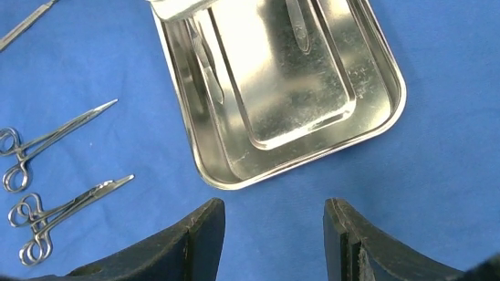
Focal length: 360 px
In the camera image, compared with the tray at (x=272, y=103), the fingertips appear lower.
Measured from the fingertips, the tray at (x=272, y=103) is 17 cm away.
